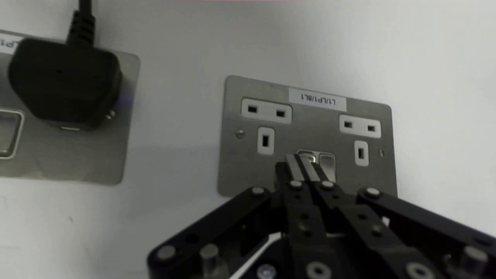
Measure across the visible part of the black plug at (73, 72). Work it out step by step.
True span ≈ 5.0 cm
Edges: (27, 106), (105, 50)
Span in pixels = √((105 - 27)² + (106 - 50)²) = 96 px
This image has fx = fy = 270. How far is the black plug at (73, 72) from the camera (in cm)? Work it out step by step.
Distance from the camera = focal length × true span / span in pixels = 270 × 5.0 / 96 = 14.1 cm
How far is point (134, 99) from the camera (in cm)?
17.2
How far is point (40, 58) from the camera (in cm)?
14.1
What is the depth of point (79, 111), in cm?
14.6
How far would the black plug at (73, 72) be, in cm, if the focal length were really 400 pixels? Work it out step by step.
Distance from the camera = focal length × true span / span in pixels = 400 × 5.0 / 96 = 20.8 cm
